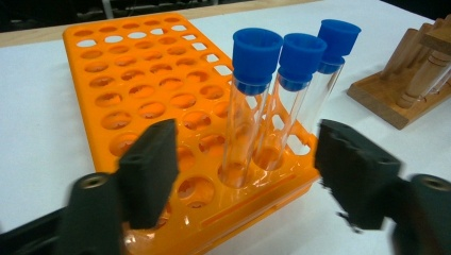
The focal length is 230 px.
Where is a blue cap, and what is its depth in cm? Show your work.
Pixel: (248, 38)
Opposite edges: (255, 95), (258, 29)
Size in pixels = √((258 − 255)² + (95 − 29)²) = 66 px
Real size ≈ 2.2 cm
Distance from the camera = focal length × real size / size in pixels = 230 × 2.2 / 66 = 7.7 cm
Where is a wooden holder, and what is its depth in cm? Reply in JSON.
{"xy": [394, 92], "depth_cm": 25.0}
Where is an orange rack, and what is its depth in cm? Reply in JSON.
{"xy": [151, 70], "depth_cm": 19.0}
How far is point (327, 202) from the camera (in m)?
0.169
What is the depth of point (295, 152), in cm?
13.7
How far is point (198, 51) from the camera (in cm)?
21.2
